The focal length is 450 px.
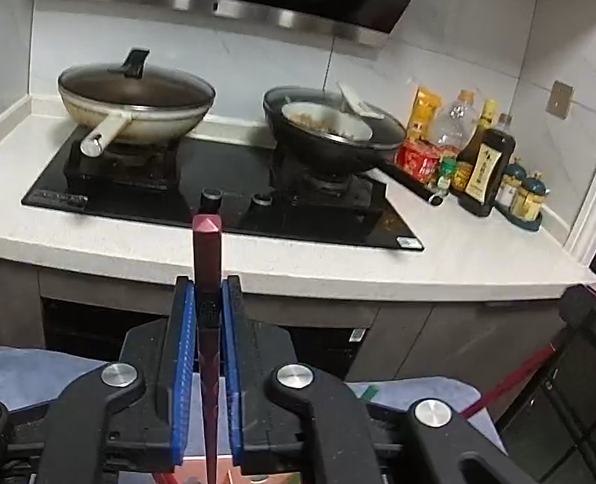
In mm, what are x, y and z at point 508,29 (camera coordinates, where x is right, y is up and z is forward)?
(690, 613, 1169)

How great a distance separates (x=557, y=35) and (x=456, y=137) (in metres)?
0.467

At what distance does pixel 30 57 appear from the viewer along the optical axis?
925 mm

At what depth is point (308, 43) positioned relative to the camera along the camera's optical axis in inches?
42.41

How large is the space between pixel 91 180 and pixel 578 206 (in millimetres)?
1182

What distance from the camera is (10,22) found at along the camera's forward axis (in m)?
0.749

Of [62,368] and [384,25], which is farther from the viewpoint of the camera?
[384,25]

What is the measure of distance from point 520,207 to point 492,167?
182 millimetres

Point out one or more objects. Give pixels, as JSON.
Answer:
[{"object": "dark red chopstick", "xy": [207, 252]}]

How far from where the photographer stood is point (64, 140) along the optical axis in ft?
2.979

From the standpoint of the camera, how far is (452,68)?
119.9cm

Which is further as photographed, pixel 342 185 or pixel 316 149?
pixel 342 185

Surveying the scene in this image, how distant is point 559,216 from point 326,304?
78.3 centimetres

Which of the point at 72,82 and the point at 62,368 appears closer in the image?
the point at 62,368

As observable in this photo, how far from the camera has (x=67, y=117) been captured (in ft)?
3.367

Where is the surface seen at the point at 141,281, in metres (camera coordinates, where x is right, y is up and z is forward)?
(-0.242, -0.067, 0.669)

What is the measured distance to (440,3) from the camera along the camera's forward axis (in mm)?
1086

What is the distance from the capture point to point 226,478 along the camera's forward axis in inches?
13.08
